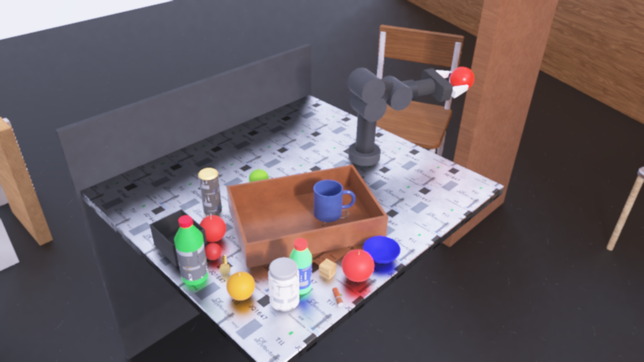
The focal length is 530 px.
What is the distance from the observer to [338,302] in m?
1.223

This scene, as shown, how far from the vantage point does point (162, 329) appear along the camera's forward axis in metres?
2.097

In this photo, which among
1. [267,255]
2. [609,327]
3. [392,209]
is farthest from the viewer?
[609,327]

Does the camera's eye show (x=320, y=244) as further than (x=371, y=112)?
No

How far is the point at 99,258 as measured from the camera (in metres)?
1.733

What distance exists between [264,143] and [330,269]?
0.673 meters

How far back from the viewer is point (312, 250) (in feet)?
4.469

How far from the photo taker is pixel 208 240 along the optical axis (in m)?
1.381

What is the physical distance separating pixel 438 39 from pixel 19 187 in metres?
2.073

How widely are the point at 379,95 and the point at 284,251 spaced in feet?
1.864

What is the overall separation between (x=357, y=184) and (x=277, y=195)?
238mm

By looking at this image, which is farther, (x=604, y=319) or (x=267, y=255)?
(x=604, y=319)

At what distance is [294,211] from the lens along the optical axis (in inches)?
59.40

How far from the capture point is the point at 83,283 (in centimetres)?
235.0

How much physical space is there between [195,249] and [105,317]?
1.226 meters

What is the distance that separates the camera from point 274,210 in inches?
59.45

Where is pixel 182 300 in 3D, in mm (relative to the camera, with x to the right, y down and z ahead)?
(-558, 477, 2108)

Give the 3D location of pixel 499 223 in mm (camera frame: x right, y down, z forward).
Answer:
(922, 222, 2740)

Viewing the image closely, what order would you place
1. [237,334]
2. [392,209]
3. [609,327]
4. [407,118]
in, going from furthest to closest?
[407,118] > [609,327] > [392,209] > [237,334]

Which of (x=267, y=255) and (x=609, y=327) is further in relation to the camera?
(x=609, y=327)

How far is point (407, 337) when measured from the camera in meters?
2.140

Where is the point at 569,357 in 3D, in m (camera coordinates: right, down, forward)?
(0.972, 0.693, 2.074)

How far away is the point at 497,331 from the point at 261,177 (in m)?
1.251
